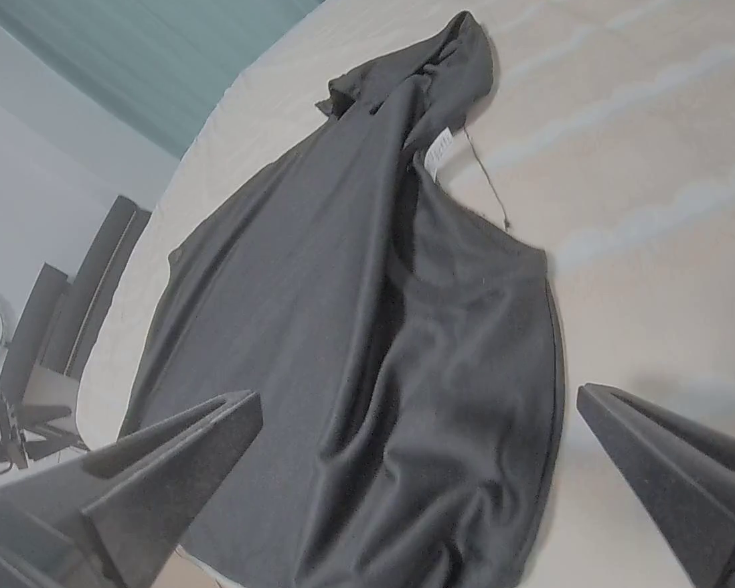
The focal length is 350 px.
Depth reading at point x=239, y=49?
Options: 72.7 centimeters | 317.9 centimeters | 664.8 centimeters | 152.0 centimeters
152.0 centimeters
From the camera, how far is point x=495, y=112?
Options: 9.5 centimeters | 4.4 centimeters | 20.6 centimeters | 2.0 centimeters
20.6 centimeters
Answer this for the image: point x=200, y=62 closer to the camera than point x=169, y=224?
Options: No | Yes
No
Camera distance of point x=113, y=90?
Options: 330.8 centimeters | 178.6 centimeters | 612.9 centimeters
178.6 centimeters
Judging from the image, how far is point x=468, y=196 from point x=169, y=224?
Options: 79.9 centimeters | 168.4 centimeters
79.9 centimeters
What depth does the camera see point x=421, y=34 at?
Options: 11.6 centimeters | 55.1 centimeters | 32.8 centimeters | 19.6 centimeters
32.8 centimeters
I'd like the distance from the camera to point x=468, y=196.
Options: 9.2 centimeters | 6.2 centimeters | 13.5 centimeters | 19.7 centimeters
19.7 centimeters
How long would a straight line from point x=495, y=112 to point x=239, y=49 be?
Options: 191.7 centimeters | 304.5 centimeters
191.7 centimeters
